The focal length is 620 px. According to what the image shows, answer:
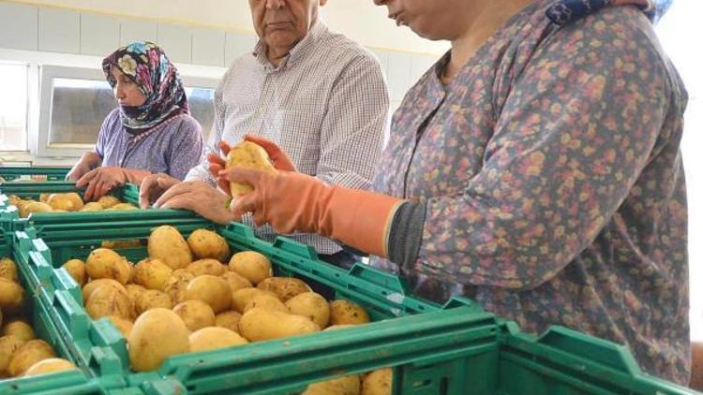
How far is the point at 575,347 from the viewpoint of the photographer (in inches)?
24.9

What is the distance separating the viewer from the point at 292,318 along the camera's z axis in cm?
89

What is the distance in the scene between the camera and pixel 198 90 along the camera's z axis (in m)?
4.25

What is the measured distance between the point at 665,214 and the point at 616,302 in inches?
5.6

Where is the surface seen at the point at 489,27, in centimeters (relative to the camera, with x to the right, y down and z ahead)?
(22, -27, 97)

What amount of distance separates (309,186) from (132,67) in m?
1.94

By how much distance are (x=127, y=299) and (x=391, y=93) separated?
3.87 metres

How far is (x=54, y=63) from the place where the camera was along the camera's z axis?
3.66m

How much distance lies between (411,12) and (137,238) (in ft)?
2.54

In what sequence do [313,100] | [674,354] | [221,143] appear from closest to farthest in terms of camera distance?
[674,354], [221,143], [313,100]

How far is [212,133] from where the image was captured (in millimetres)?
2080

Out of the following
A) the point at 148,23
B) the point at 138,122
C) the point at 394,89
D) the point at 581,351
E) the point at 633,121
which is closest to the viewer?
the point at 581,351

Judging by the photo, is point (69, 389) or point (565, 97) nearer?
point (69, 389)

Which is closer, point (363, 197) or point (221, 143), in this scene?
point (363, 197)

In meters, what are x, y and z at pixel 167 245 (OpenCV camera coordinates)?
(-0.37, 0.10, 1.26)

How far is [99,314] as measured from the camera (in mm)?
960

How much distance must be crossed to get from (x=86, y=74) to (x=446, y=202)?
3.47 meters

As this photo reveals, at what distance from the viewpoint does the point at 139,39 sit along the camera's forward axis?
3787mm

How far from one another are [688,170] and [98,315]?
469 cm

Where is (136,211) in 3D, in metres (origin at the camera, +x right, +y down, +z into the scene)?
(-0.48, 0.03, 1.39)

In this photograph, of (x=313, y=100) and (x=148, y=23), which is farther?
(x=148, y=23)

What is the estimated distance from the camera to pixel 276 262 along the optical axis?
1216 millimetres

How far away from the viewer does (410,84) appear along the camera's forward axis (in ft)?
16.1
